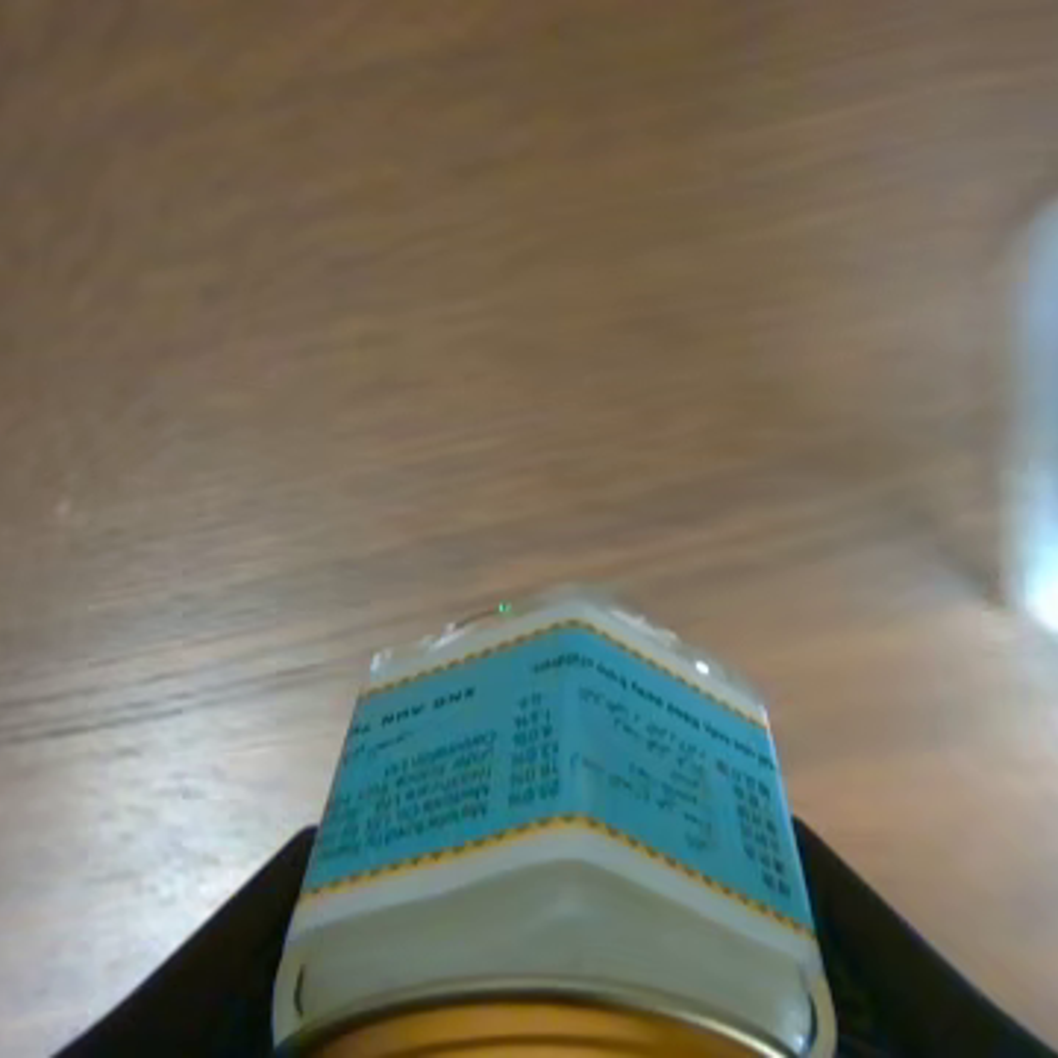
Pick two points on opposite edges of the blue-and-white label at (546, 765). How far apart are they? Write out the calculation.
True span ≈ 3.9 cm
Opposite edges: (345, 751), (779, 782)
Apparent span = √((779 - 345)² + (782 - 751)²) = 435 px
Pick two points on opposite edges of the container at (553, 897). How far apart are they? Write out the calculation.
True span ≈ 3.9 cm
Opposite edges: (325, 822), (790, 824)
Apparent span = √((790 - 325)² + (824 - 822)²) = 465 px
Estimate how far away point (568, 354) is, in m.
0.215
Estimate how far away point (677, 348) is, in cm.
21.5
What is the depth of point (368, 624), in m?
0.245
